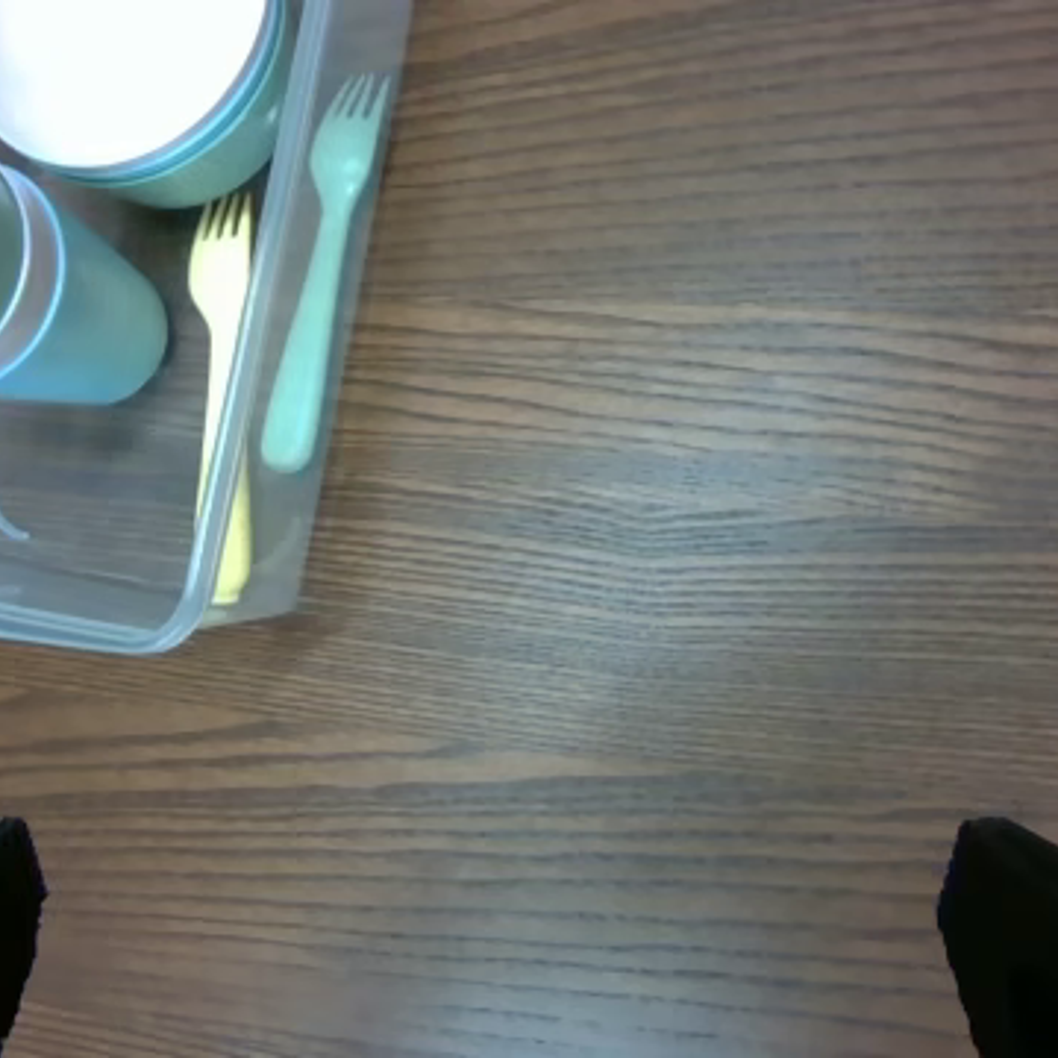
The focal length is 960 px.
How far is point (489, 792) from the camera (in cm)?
34.1
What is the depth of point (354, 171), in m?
0.33
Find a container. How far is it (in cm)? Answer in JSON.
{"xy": [10, 524], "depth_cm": 39.5}
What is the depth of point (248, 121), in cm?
33.2
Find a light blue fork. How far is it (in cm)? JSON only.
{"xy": [345, 151], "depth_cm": 31.5}
